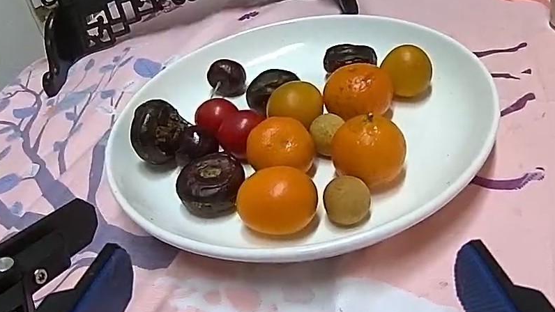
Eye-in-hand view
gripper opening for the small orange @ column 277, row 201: 40mm
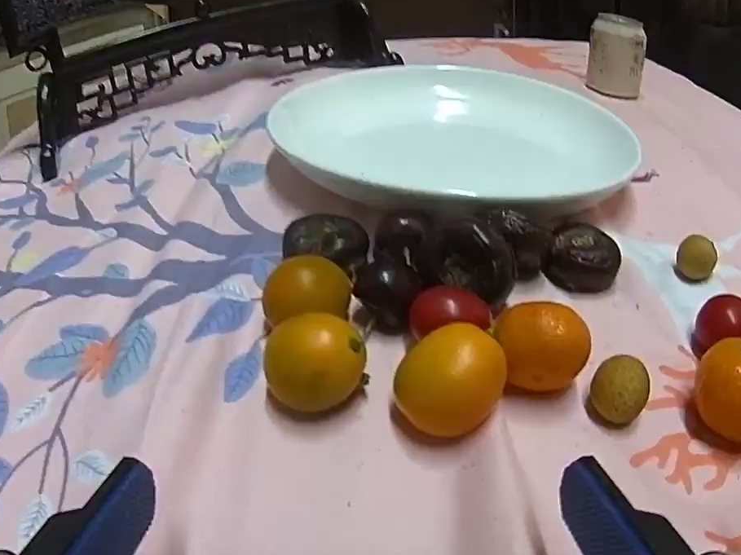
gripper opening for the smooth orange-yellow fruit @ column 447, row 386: 40mm
